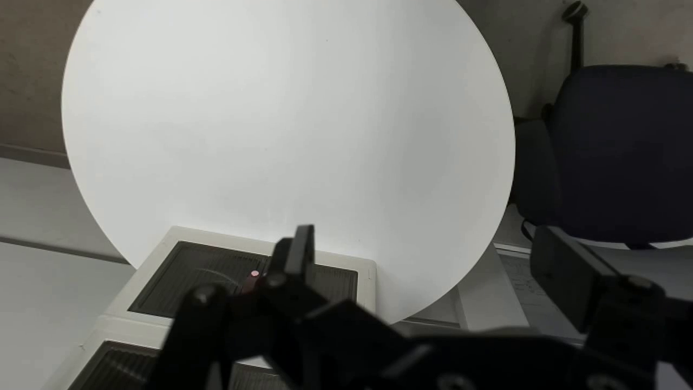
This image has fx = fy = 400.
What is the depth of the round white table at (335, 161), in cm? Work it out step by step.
True size ≈ 92.8 cm
Edge pixels: (70, 161), (514, 161)
Apparent size = 514 - 70 = 444 px
Distance = focal length * true size / apparent size = 400 * 92.8 / 444 = 83.6 cm
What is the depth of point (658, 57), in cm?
128.0
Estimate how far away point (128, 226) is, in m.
0.92
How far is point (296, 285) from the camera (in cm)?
11.4
